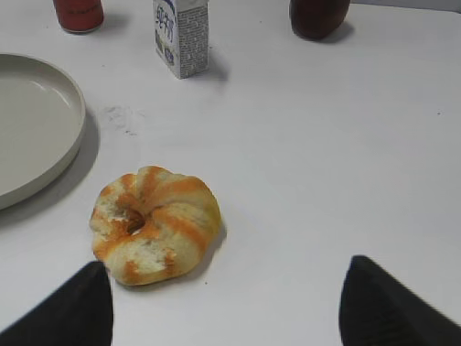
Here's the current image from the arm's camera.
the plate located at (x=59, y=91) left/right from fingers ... left by 17.0 centimetres
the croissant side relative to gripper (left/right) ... left
